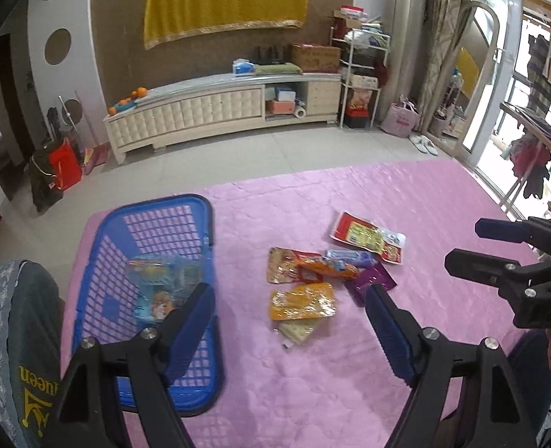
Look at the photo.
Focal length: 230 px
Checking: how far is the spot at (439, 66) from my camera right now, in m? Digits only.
1.010
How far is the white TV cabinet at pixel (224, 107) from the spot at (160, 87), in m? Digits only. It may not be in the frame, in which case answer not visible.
0.466
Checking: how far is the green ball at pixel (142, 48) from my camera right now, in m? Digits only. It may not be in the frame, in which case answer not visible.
not visible
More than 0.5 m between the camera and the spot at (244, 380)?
No.
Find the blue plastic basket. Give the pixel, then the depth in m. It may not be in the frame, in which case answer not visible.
(208, 218), 0.239 m
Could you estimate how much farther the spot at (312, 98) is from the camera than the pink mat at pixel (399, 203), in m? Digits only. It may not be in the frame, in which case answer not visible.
0.838
